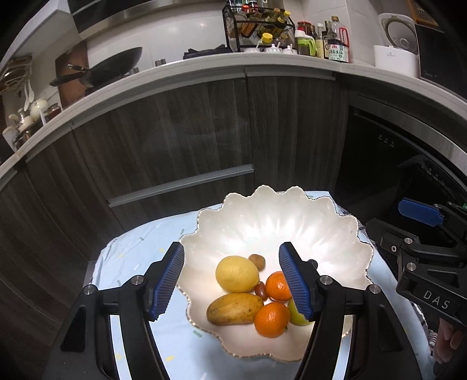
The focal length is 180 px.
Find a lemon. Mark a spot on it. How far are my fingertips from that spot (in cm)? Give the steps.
Where the fingertips would meet: at (231, 246), depth ≈ 13.1 cm
Lemon: at (237, 273), depth ≈ 21.9 cm
Forward = object depth − fingertip depth = 21.9 − 13.1 = 8.8 cm
Right of the fingertips ≈ 0.8 cm
Down from the fingertips ≈ 6.1 cm
Total distance = √(forward² + right² + down²) = √(8.8² + 0.8² + 6.1²) = 10.7 cm
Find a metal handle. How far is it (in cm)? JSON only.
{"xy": [181, 184], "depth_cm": 61.9}
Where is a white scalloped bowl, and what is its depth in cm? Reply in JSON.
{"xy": [292, 222], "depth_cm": 31.7}
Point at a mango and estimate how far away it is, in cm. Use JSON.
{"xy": [233, 309], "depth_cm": 18.9}
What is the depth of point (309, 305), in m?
0.064
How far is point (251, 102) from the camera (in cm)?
49.9
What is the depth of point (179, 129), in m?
0.504
